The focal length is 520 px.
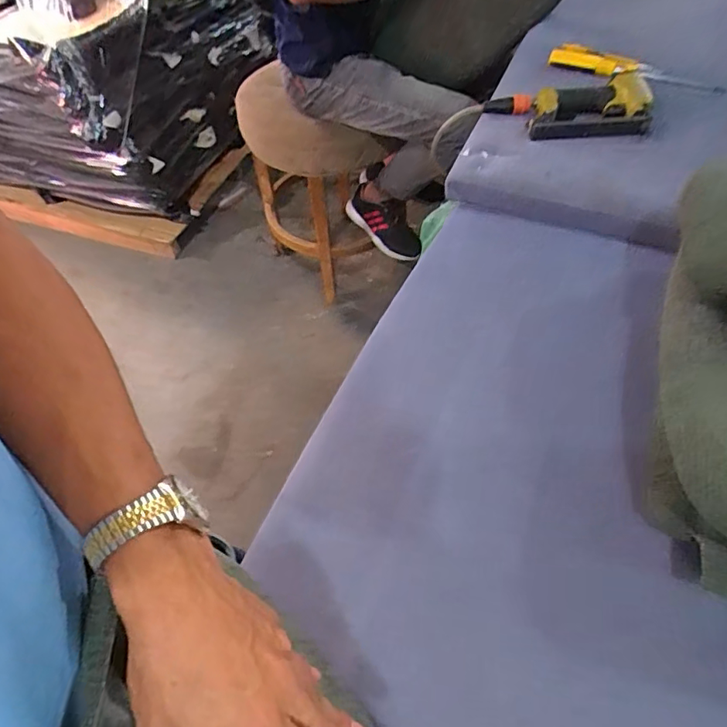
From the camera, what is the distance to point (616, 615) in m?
0.462

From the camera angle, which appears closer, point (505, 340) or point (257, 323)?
point (505, 340)

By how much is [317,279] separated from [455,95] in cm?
80.5

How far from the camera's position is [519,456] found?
21.67 inches

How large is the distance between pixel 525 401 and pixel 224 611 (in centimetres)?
40.8

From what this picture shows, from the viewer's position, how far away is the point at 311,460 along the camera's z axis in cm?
57.8

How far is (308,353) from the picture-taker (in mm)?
1597

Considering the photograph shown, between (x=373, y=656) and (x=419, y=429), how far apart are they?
9.12 inches

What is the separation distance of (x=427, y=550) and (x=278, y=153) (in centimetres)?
111.6

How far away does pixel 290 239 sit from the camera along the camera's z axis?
1.560 meters

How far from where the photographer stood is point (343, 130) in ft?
4.138

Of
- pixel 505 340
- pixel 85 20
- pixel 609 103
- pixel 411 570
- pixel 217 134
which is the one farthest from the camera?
pixel 217 134

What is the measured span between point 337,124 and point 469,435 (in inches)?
37.50

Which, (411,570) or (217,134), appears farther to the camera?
(217,134)

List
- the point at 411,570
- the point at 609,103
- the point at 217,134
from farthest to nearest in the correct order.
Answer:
the point at 217,134, the point at 609,103, the point at 411,570

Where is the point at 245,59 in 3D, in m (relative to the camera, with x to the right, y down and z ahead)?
(-0.449, -1.158, 1.982)

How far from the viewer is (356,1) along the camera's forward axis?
3.439ft

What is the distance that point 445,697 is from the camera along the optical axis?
1.432 feet

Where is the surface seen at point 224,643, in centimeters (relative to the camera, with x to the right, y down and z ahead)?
(-6.9, 14.0, 26.0)

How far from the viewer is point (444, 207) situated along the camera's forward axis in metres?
1.052

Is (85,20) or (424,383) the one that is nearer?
(424,383)

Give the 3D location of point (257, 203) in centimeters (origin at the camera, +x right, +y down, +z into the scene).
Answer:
(-42.0, -63.4, 205.9)

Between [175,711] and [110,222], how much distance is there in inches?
74.38
